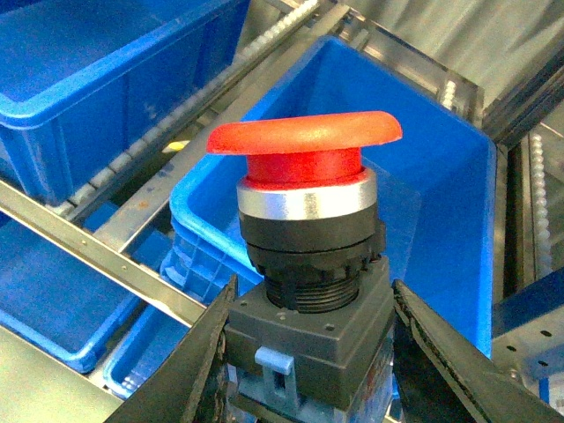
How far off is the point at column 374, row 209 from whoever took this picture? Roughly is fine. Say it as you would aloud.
Eight centimetres
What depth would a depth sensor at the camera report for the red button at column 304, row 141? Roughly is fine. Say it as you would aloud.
Six centimetres
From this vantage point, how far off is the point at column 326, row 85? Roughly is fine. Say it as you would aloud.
Sixty-three centimetres
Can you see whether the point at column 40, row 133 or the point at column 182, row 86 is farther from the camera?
The point at column 182, row 86
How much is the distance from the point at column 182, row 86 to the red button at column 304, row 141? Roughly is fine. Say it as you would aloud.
Fifty-five centimetres
